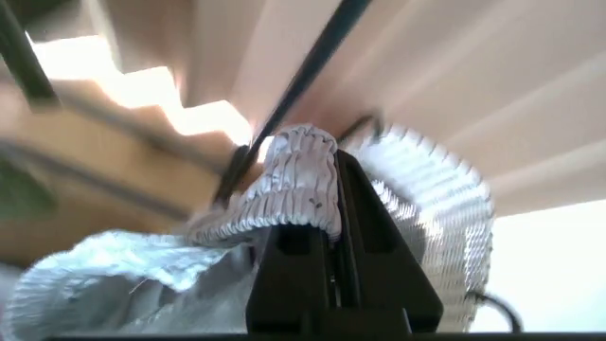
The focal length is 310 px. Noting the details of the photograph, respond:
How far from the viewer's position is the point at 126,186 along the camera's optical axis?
69.9cm

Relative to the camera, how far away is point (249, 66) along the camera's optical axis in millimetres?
645

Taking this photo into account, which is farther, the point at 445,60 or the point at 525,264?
the point at 525,264

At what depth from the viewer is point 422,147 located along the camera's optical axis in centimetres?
57.5

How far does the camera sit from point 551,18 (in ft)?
1.38

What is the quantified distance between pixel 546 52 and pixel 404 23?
22.7cm

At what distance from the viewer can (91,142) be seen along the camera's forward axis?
2.209 feet

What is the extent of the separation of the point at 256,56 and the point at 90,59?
16.38 inches

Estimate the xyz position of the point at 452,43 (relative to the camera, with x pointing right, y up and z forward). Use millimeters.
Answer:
(240, 204, 489)

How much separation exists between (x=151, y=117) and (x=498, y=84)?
755 mm

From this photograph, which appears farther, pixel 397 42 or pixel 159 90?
pixel 159 90

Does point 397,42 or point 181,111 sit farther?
point 181,111

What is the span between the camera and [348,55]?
0.56m

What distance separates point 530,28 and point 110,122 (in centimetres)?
82.0

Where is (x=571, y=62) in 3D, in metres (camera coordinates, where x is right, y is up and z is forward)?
(0.428, 0.172, 0.486)

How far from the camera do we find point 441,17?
1.477 feet

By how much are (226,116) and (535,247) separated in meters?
0.88

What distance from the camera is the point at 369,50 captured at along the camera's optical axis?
0.54 metres

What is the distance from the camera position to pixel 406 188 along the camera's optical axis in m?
0.66

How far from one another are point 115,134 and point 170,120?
129 millimetres

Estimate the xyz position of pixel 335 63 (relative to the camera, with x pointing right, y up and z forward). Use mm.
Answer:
(65, 204, 587)
